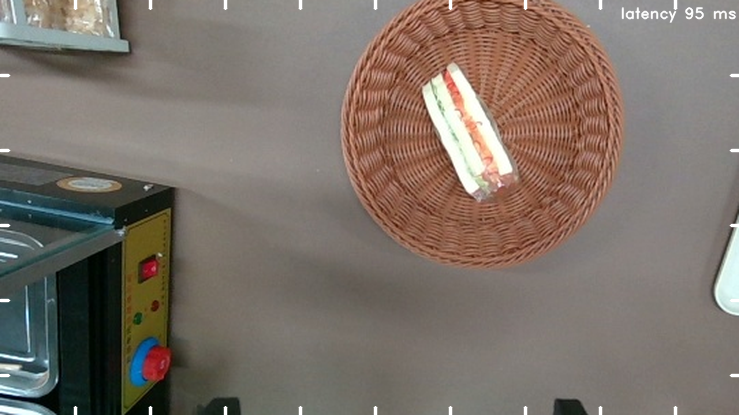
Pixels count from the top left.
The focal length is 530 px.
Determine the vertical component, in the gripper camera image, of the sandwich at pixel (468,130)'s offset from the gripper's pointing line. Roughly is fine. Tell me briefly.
Shift 10 cm up to line up.
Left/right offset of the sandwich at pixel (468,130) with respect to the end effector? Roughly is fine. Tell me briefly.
4 cm to the right or so.
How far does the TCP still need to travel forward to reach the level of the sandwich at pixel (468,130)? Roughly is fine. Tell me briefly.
About 37 cm.
